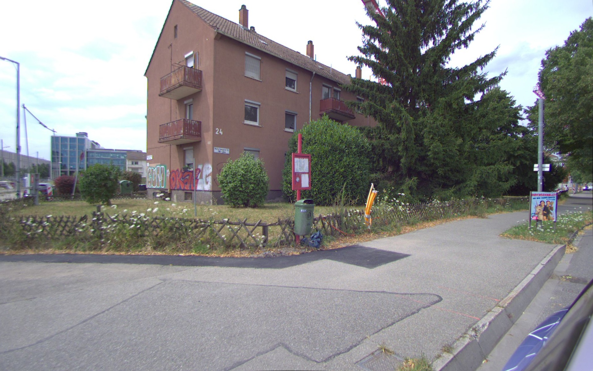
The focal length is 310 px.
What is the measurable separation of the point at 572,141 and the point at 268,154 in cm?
3239

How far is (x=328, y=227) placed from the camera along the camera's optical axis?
7.38 meters

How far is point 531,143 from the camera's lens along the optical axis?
32932 millimetres

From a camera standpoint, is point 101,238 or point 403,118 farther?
point 403,118

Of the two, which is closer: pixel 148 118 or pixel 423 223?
pixel 423 223

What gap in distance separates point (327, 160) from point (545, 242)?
32.8ft

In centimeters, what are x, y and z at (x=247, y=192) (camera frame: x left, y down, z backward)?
(204, 45, -1396)

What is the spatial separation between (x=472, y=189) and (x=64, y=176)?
3014 centimetres

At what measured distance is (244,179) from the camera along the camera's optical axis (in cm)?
1370

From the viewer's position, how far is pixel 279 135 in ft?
66.4

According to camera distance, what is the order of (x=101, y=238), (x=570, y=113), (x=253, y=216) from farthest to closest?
(x=570, y=113), (x=253, y=216), (x=101, y=238)

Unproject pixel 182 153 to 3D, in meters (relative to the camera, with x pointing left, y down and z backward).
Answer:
(6.90, -1.72, -19.17)

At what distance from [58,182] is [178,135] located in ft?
50.8

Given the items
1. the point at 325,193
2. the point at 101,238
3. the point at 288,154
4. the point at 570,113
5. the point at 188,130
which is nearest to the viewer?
the point at 101,238

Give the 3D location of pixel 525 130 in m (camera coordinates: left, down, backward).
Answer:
(-26.66, -5.73, -35.07)

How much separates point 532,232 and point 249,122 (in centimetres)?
1438

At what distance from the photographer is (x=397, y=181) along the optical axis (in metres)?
18.9

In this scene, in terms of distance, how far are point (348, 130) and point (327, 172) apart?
307 cm

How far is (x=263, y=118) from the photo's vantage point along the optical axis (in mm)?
19261

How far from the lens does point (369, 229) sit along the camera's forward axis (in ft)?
27.7

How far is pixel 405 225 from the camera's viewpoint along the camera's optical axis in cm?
971

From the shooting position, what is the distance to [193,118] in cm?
1715

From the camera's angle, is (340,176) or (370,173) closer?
(340,176)
